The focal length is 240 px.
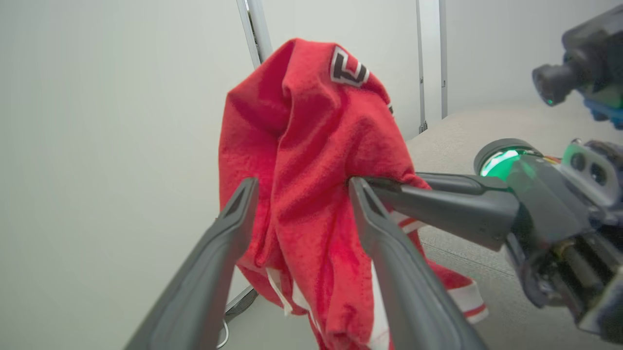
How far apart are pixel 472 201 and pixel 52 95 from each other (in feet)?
2.021

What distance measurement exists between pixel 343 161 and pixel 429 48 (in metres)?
1.534

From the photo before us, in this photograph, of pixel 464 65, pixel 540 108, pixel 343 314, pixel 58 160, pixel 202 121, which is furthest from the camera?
pixel 464 65

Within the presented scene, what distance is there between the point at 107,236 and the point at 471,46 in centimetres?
160.5

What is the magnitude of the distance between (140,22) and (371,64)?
33.37 inches

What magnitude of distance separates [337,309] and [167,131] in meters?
0.560

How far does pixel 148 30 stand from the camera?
478 mm

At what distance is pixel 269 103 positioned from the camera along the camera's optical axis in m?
0.140

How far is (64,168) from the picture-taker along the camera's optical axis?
413mm

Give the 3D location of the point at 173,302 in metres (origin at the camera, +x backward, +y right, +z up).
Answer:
(-0.055, -0.033, -0.032)

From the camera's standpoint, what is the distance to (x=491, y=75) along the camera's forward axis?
1.169 meters

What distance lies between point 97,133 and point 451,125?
1023mm

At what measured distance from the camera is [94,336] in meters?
0.468

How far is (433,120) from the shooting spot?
1503 millimetres

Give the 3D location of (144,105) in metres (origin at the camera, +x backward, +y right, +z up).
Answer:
(-0.492, -0.352, 0.131)

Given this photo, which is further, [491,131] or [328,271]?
[491,131]

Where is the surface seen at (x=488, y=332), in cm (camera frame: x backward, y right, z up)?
(-34.0, 26.4, -24.8)

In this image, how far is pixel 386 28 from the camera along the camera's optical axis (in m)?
1.087

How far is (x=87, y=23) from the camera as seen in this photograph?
409 millimetres

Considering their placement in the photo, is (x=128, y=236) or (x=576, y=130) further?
(x=576, y=130)

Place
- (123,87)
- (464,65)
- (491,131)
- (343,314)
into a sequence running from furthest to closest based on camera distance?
(464,65), (491,131), (123,87), (343,314)

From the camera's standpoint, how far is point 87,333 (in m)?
0.459
